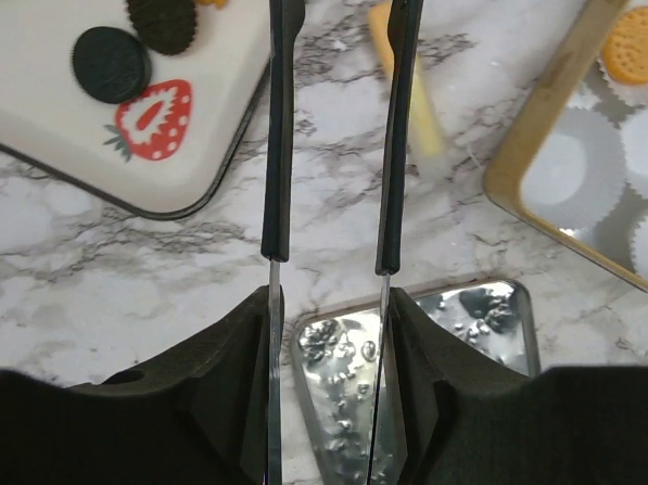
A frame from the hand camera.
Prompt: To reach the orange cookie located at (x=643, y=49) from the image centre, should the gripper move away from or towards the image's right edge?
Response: towards

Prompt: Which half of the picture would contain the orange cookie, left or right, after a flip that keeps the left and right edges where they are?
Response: right

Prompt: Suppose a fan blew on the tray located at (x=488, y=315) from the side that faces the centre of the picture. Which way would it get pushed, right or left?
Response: right

